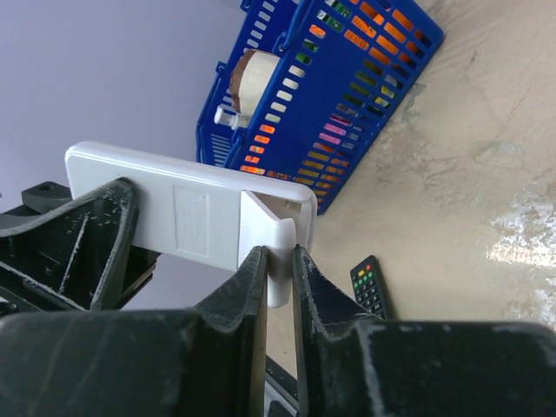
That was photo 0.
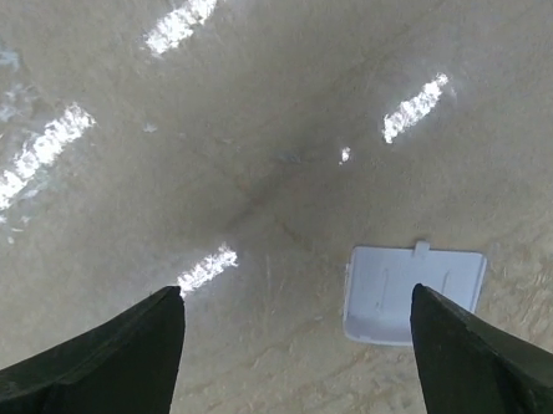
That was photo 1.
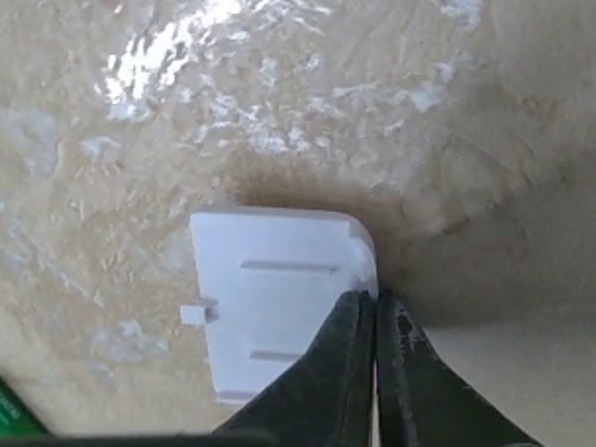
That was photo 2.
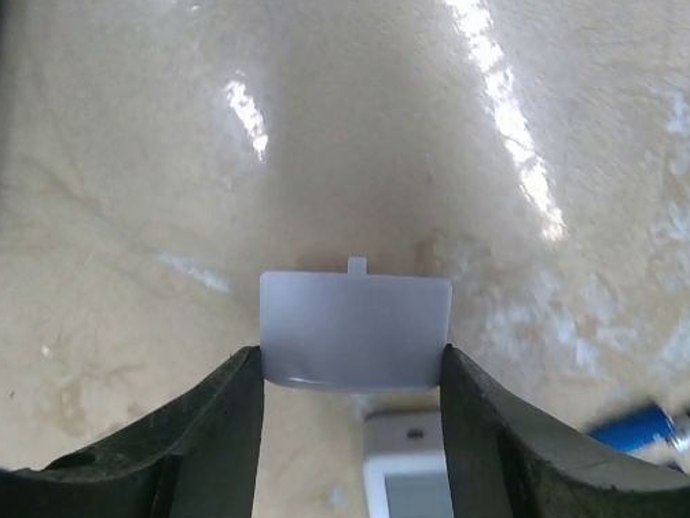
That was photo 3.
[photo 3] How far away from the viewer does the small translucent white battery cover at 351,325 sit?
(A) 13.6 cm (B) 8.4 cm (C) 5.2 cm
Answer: (A) 13.6 cm
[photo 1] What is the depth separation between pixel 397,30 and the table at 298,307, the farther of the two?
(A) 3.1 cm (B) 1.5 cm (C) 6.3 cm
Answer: (A) 3.1 cm
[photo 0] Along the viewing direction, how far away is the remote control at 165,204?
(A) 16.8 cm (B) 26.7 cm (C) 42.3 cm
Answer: (A) 16.8 cm
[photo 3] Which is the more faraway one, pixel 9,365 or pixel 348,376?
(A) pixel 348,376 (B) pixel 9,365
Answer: (B) pixel 9,365
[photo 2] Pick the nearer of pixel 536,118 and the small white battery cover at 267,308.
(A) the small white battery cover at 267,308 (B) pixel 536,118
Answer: (B) pixel 536,118
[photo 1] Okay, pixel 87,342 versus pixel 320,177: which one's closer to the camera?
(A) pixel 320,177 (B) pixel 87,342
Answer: (B) pixel 87,342
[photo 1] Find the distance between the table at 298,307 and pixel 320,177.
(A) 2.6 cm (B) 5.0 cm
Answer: (B) 5.0 cm
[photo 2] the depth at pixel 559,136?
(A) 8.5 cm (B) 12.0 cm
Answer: (B) 12.0 cm
